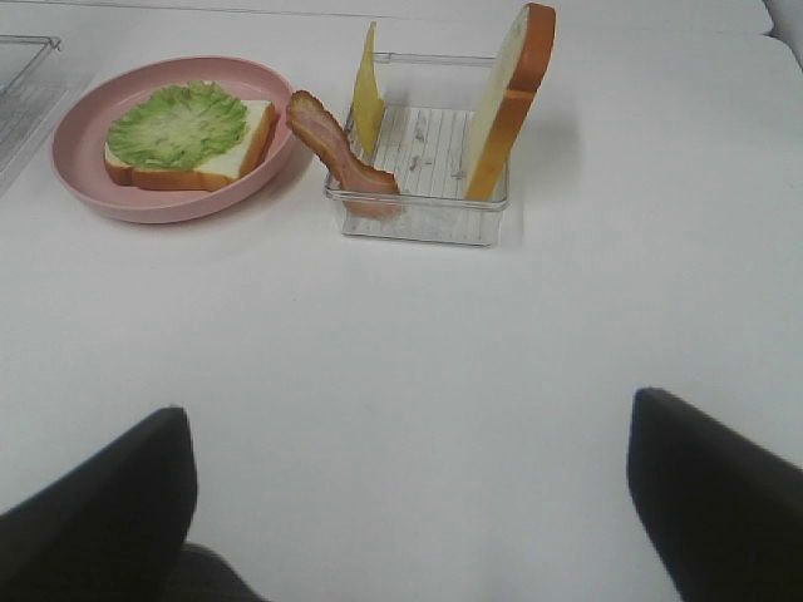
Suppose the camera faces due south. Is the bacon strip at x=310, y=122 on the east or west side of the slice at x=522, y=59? east
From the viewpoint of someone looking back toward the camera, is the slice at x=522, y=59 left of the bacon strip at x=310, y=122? yes
